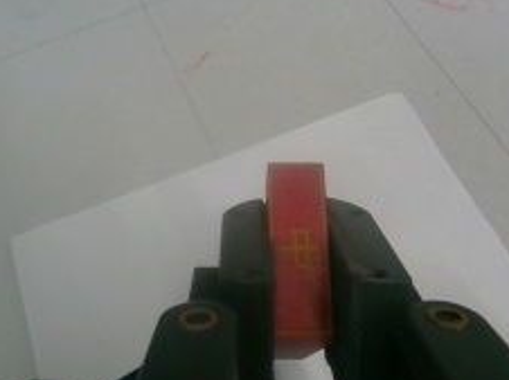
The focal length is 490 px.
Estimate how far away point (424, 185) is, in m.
0.163
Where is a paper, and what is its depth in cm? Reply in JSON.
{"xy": [104, 264], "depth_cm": 15.9}
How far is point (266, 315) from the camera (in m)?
0.077
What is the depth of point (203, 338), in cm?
6.7
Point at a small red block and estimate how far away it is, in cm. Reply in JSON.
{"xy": [293, 178], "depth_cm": 9.7}
